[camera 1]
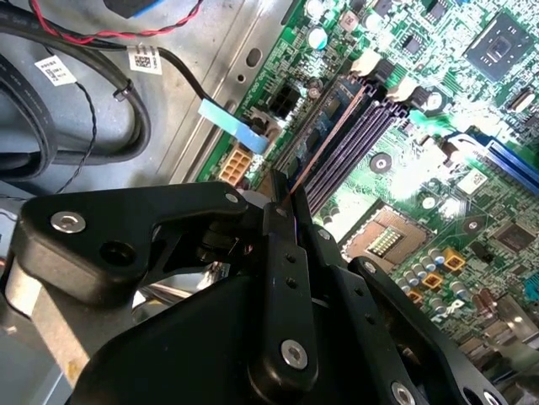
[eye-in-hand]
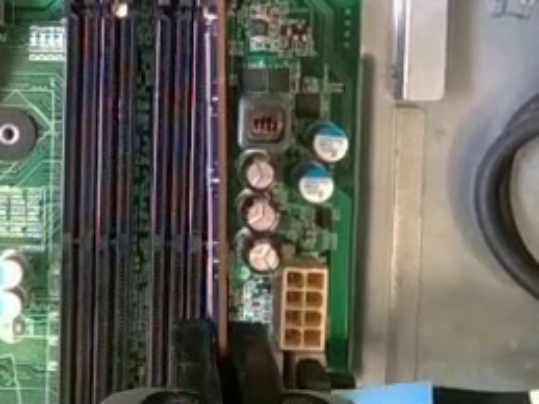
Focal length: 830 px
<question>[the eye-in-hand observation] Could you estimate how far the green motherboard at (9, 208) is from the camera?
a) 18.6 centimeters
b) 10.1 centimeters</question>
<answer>a</answer>
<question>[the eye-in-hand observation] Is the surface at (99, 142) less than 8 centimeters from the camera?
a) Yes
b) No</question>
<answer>b</answer>
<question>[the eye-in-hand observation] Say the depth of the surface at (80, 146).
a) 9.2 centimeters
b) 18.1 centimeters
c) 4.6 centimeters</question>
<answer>b</answer>
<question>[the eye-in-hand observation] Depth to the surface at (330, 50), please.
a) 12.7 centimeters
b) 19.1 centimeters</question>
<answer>b</answer>
